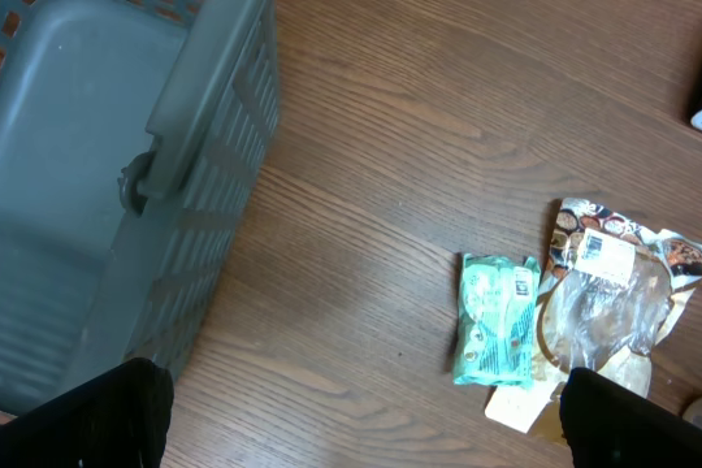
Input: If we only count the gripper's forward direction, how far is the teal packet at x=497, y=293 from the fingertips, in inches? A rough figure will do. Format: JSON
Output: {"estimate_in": 10}
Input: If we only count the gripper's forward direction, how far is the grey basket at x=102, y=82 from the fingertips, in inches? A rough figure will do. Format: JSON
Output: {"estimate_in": 13}
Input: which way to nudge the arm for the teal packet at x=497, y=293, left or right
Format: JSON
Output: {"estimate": "right"}
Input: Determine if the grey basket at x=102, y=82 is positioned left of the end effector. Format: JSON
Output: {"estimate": true}
